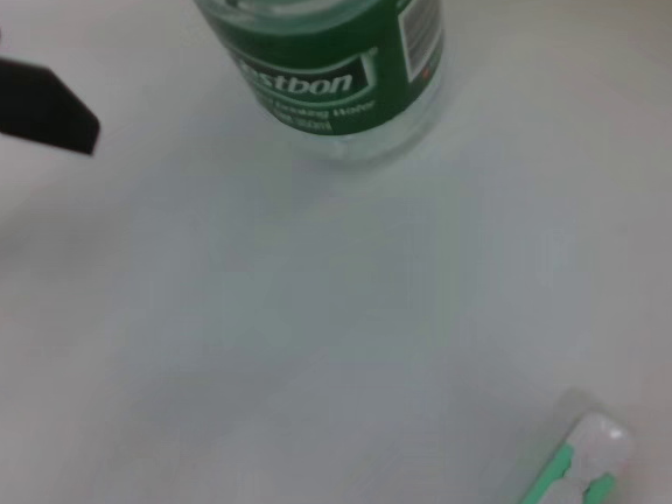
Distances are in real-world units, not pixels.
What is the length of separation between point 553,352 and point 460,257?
38 mm

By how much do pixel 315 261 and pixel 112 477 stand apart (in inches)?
3.51

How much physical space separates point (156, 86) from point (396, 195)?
0.093 metres

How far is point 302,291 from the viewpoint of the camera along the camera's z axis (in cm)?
21.8

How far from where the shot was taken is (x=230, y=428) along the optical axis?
21.2cm

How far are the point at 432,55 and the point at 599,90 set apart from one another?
0.063m

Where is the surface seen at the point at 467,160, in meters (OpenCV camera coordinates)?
(0.041, -0.028, 0.219)

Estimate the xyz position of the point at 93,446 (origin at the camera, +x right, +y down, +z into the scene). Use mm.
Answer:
(-74, 59, 218)

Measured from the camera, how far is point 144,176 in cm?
23.7

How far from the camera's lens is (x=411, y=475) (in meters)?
0.199

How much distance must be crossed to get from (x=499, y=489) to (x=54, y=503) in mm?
132

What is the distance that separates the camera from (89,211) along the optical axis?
23.7cm

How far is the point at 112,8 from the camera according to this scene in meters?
0.255

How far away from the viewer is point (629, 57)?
21.8 cm

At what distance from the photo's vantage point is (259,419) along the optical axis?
0.211m

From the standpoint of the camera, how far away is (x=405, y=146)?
0.223 meters

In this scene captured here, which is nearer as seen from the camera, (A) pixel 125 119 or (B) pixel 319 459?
(B) pixel 319 459

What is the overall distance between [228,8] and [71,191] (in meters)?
0.121

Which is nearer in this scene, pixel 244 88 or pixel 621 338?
pixel 621 338

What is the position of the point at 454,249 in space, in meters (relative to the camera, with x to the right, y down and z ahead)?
(0.036, -0.001, 0.213)
